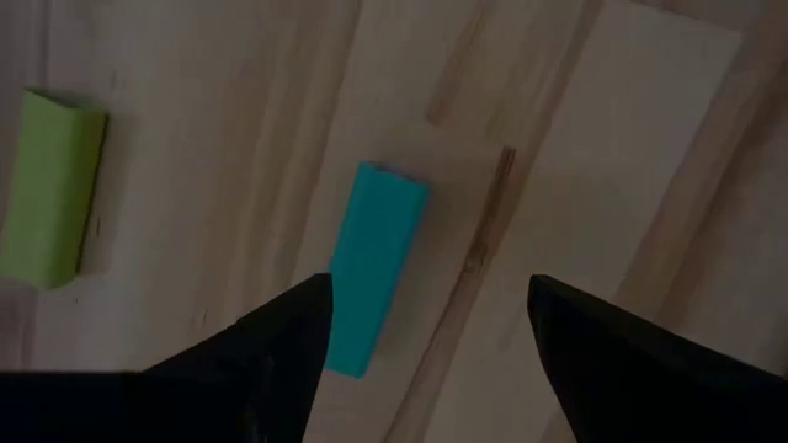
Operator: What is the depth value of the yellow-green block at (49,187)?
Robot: The range from the camera to the yellow-green block at (49,187) is 5.8 in.
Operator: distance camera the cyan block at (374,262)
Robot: The distance between the lens and the cyan block at (374,262) is 5.3 in.
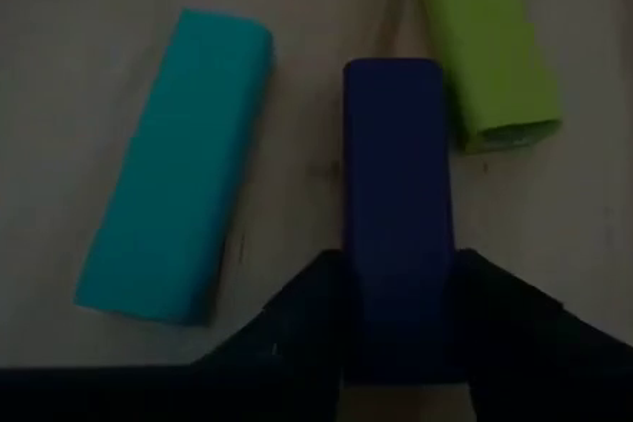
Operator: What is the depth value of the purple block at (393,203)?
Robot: The range from the camera to the purple block at (393,203) is 3.9 in.
